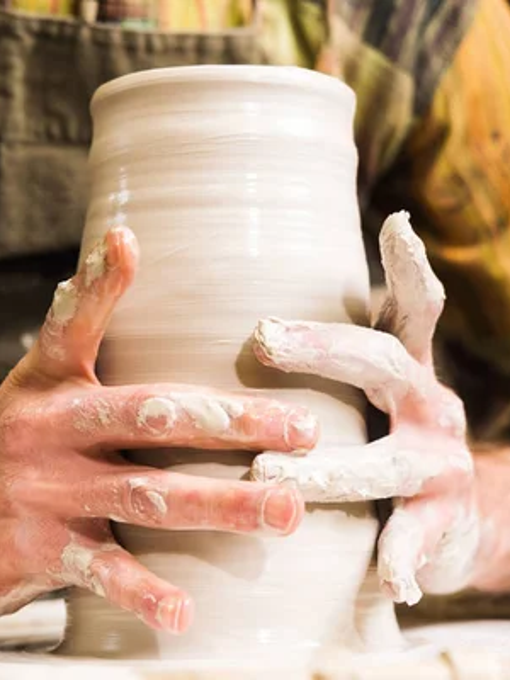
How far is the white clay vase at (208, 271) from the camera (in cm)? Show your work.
Endpoints: (245, 66), (215, 658)
Actual size: about 28.6 cm
Size in pixels = sqrt((245 - 215)^2 + (658 - 66)^2) = 593 px
Focal length: about 1140 px
Depth = focal length * actual size / size in pixels = 1140 * 28.6 / 593 = 55.0 cm
